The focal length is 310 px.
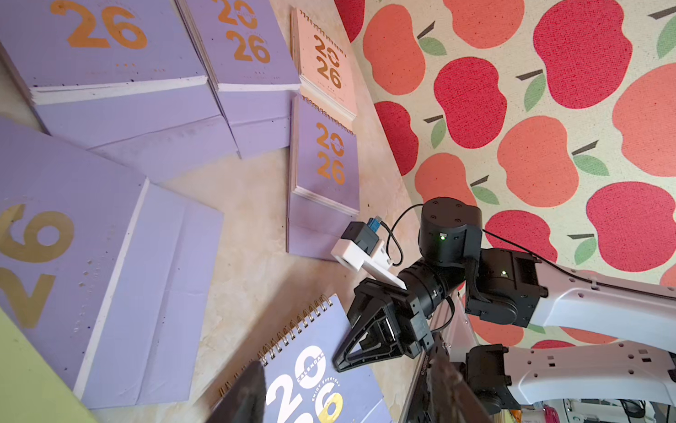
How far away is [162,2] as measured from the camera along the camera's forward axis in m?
0.30

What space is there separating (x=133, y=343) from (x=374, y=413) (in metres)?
0.29

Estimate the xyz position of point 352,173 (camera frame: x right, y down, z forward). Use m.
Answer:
(0.025, -0.061, 0.519)

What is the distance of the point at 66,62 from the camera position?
0.23 meters

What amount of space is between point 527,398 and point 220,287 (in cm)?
47.5

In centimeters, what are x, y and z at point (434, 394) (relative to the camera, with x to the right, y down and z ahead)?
(2.9, 5.2, 9.5)

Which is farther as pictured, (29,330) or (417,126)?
(417,126)

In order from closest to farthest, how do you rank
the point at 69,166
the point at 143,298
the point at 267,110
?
the point at 69,166 < the point at 143,298 < the point at 267,110

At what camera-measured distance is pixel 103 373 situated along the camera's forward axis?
212 mm

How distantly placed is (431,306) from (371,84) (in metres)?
0.58

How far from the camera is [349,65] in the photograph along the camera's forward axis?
0.61 meters

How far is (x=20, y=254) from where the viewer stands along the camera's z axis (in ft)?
0.61

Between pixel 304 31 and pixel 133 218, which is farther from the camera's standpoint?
pixel 304 31

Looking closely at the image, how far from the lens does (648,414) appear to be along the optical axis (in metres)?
0.72

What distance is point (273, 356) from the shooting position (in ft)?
0.95

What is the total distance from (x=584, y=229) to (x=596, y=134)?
188 millimetres

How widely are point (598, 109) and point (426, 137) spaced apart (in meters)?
0.33

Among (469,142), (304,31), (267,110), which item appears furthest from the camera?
(469,142)

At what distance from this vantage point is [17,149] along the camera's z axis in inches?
7.55

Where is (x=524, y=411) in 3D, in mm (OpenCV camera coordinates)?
(549, 546, 912)

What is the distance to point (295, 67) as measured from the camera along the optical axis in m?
0.48

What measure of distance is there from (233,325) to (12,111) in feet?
0.73
